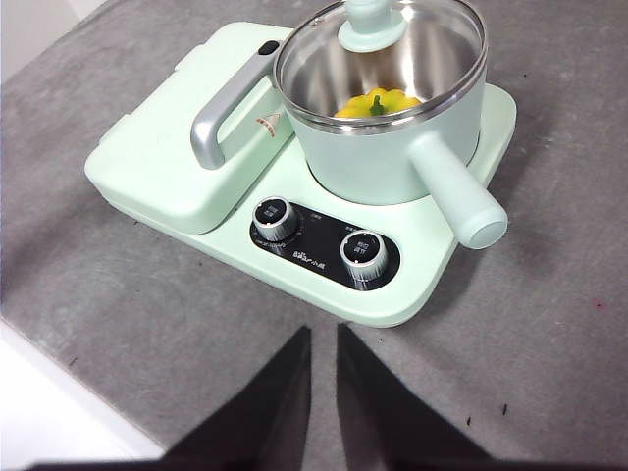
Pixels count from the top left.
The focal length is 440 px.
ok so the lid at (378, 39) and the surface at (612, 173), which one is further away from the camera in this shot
the surface at (612, 173)
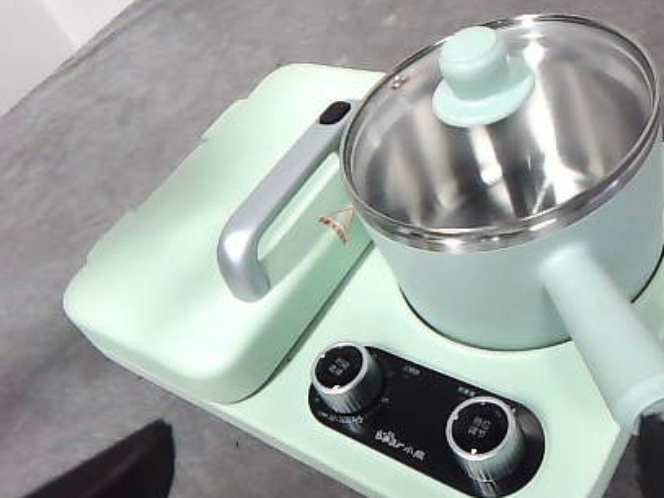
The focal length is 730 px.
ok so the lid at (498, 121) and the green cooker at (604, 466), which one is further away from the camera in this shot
the lid
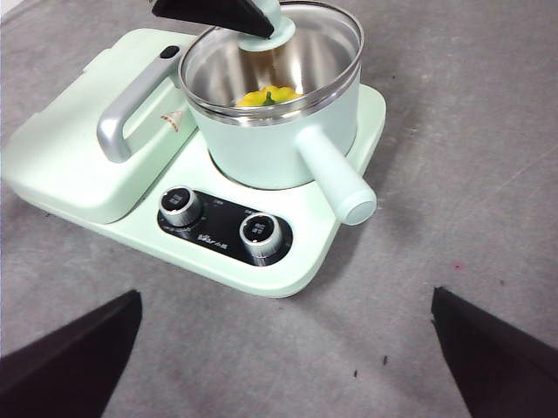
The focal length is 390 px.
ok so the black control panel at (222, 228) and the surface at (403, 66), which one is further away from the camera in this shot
the surface at (403, 66)
